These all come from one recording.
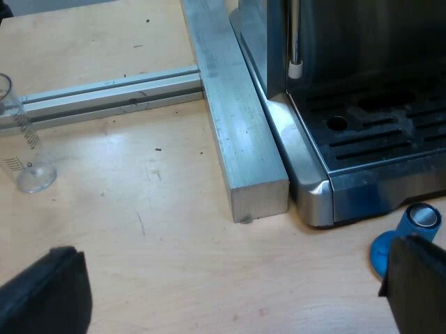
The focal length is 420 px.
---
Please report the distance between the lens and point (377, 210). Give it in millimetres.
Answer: Somewhere near 371 millimeters.
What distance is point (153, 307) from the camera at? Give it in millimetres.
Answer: Depth: 346 millimeters.
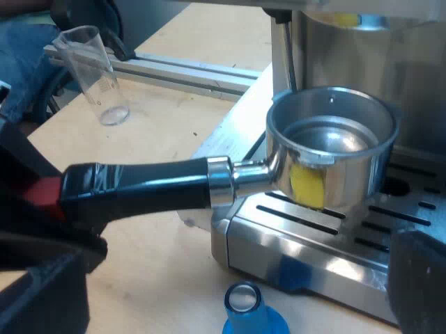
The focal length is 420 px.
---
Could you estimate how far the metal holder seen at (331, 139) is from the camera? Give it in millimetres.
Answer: 221 millimeters.
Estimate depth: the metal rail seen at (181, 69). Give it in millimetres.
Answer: It's roughly 566 millimeters from the lens.
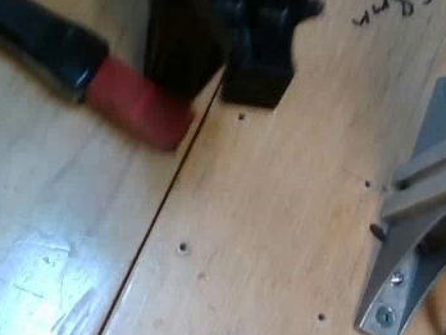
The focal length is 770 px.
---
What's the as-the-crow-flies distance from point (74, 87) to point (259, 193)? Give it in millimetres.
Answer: ~99 millimeters
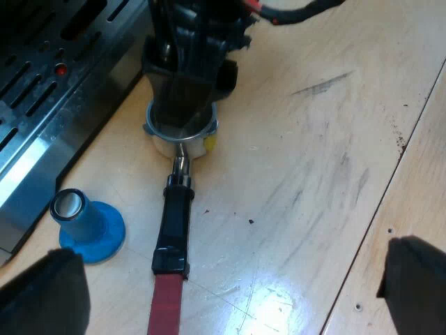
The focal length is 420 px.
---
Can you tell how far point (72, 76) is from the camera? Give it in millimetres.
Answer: 347 millimeters.
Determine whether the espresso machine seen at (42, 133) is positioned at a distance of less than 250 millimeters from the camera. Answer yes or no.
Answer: No
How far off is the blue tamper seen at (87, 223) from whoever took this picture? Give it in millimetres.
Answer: Close to 301 millimeters.
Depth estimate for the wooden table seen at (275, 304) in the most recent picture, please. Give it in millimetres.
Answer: Roughly 331 millimeters from the viewpoint.
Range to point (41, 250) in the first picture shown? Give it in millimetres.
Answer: The camera is 390 millimeters from point (41, 250) in the first picture shown.
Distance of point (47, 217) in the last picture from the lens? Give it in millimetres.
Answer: About 355 millimeters.
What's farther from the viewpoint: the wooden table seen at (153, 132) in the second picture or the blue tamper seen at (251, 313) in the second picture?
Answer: The wooden table is the farther one.
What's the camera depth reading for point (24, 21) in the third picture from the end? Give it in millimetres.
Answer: The camera is 1233 millimeters from point (24, 21) in the third picture from the end.
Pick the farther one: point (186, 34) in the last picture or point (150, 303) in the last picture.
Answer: I'd go with point (150, 303) in the last picture.
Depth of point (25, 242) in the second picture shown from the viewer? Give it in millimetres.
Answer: The camera is 202 millimeters from point (25, 242) in the second picture shown.
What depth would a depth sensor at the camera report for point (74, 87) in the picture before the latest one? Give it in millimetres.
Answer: Around 332 millimeters.
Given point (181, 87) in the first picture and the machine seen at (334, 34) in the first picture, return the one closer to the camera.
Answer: The nearer one is the machine seen at (334, 34) in the first picture.
